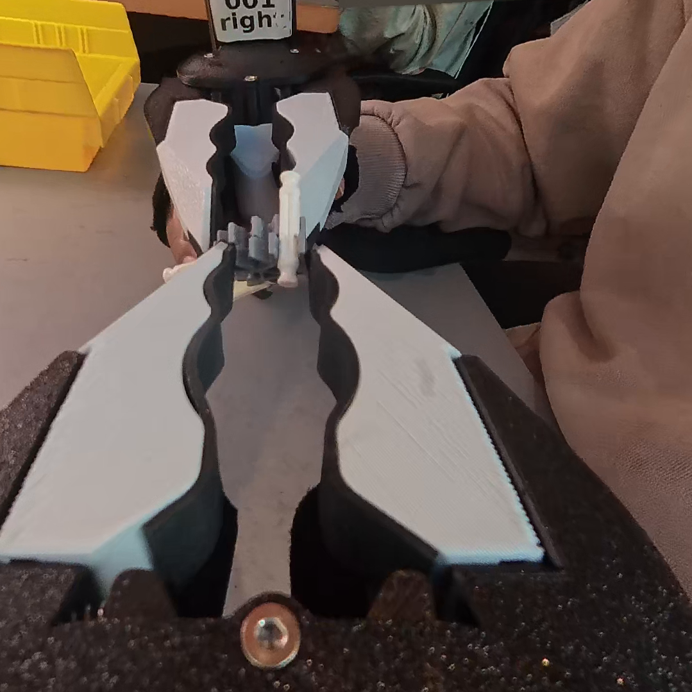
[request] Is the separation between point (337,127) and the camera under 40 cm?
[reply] yes
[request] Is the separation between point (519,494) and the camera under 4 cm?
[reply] no
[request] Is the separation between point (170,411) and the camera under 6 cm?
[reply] no
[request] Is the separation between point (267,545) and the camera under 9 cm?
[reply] no
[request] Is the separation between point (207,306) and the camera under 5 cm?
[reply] no
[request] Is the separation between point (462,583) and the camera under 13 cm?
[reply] yes
